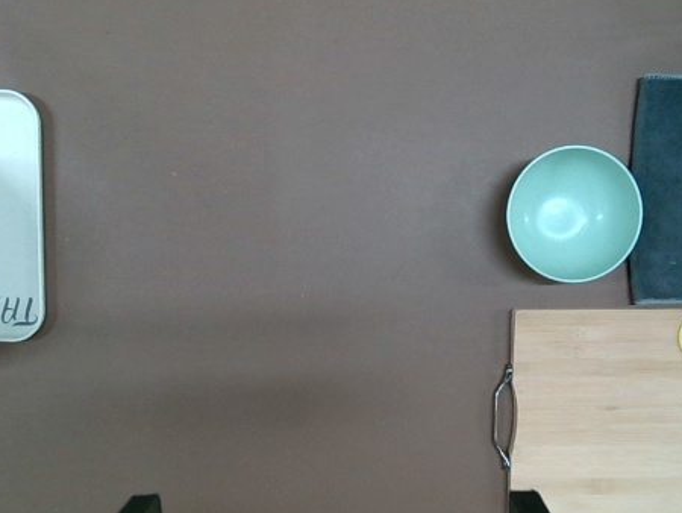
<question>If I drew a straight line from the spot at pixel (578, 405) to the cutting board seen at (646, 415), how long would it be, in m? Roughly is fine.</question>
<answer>0.07 m</answer>
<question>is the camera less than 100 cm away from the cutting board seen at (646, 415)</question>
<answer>Yep</answer>
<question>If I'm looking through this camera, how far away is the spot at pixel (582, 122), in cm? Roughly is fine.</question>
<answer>60 cm</answer>
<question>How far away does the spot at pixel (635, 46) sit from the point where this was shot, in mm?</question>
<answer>598 mm</answer>
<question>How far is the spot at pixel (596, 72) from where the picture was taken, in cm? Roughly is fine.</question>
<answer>60 cm</answer>
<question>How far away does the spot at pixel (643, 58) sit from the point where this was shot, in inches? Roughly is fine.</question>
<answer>24 in</answer>
